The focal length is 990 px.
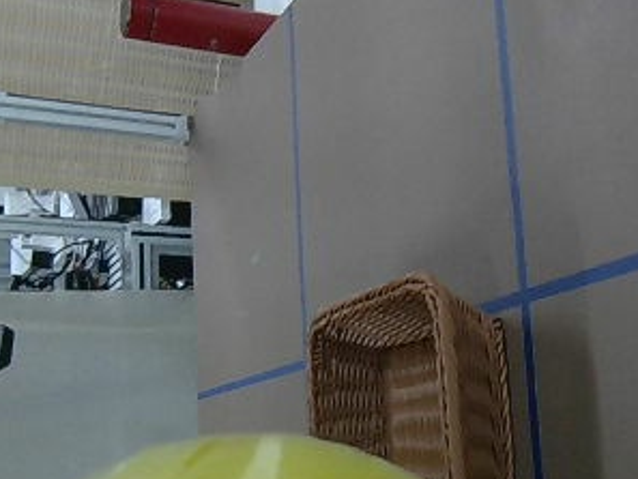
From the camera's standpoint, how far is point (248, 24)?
1.35 m

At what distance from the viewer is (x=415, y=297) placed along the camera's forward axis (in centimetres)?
69.1

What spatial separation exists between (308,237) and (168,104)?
0.97 meters

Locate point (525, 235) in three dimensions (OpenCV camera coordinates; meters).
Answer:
(0.142, -0.003, 0.674)

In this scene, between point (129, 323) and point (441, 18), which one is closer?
point (441, 18)

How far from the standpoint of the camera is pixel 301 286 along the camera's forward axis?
3.457 feet

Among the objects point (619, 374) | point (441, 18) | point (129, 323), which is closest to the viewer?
point (619, 374)

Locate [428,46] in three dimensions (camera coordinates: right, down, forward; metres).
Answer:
(0.090, -0.158, 0.818)

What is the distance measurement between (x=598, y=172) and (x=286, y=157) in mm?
547

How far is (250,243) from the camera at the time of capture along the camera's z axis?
121.2 cm

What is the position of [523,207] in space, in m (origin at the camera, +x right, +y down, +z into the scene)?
(0.141, -0.023, 0.679)

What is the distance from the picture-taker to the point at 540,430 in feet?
2.12

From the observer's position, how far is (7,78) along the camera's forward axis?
183.4 centimetres

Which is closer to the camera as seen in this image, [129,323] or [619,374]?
[619,374]

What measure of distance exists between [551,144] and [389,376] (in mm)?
267

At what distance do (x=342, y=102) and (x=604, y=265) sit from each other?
0.43 metres

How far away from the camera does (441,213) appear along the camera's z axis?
78.4cm

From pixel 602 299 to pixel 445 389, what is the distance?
116 mm

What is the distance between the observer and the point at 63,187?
6.392 ft

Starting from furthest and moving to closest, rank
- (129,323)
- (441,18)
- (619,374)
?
(129,323) → (441,18) → (619,374)

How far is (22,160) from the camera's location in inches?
75.59

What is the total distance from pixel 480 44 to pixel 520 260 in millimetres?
176
